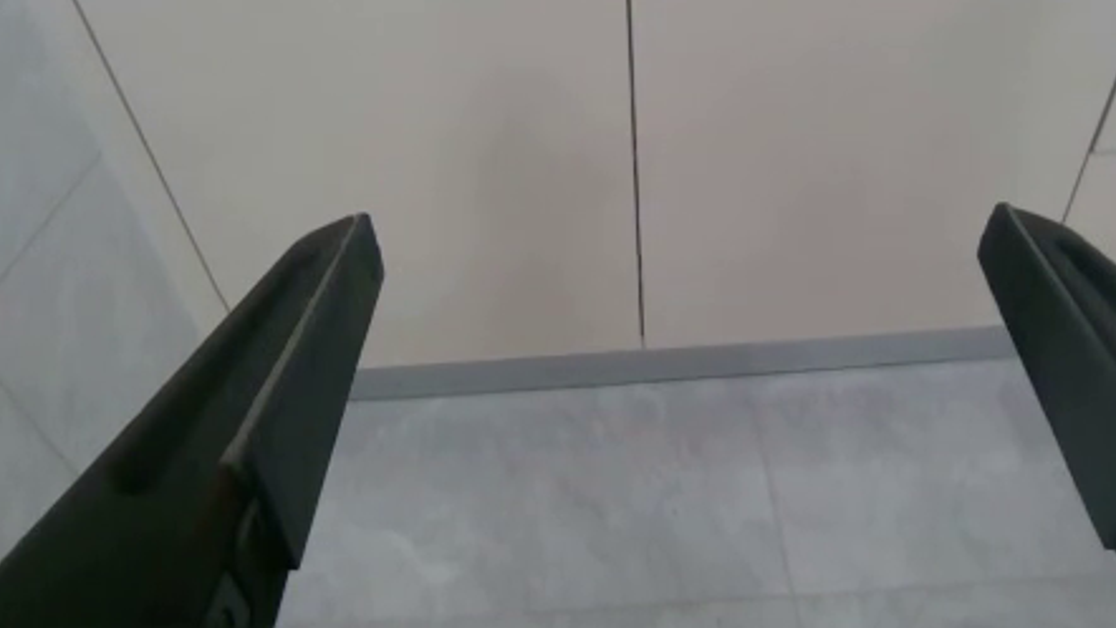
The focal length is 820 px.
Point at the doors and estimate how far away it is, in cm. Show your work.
Pixel: (450, 89)
Edges: (125, 90), (627, 71)
Size in pixels = sqrt((627 - 125)^2 + (90 - 71)^2) = 502 px
Real size ≈ 36.9 cm
Depth = focal length * real size / size in pixels = 820 * 36.9 / 502 = 60.3 cm
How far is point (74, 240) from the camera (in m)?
0.588
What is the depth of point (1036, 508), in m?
0.816
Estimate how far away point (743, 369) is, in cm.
95.2
